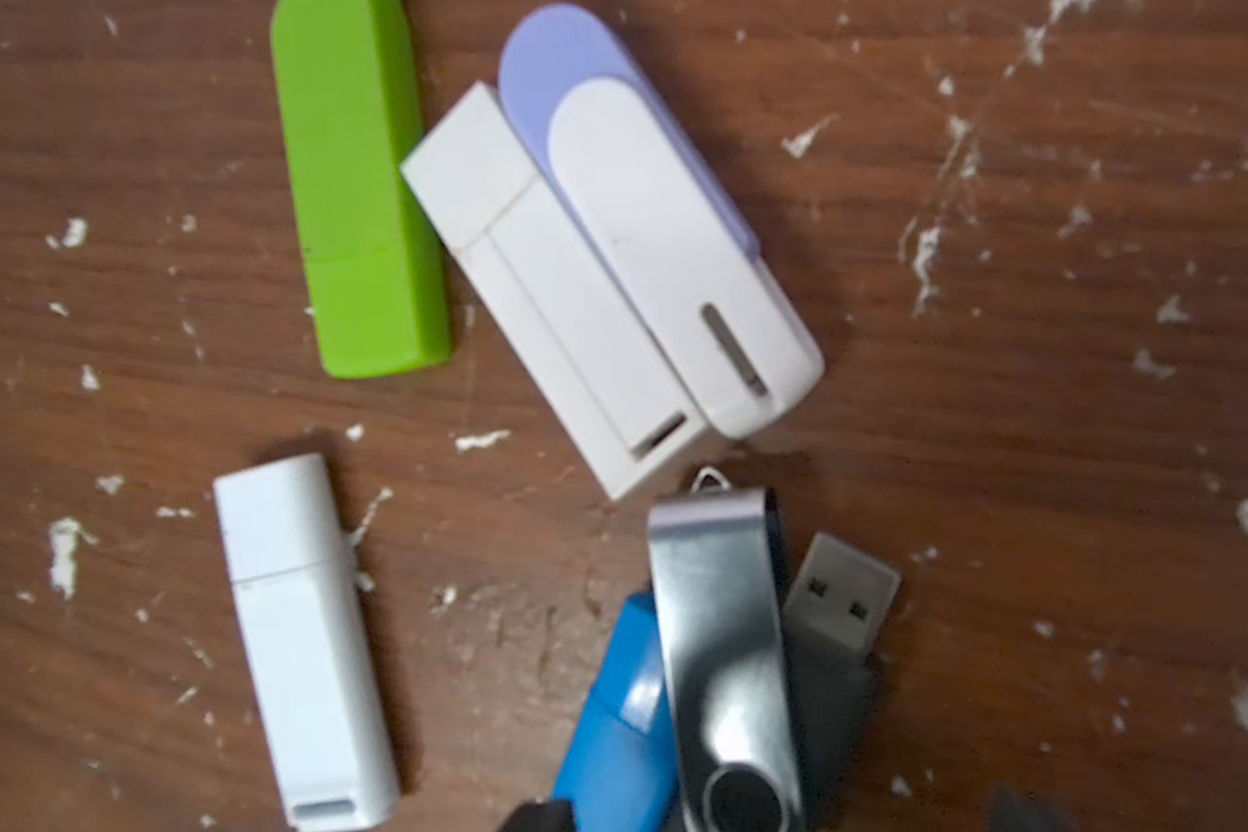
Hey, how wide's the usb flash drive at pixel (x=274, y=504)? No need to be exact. around 2 cm
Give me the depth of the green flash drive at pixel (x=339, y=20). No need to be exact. around 12 cm
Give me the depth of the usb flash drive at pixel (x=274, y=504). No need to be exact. around 13 cm
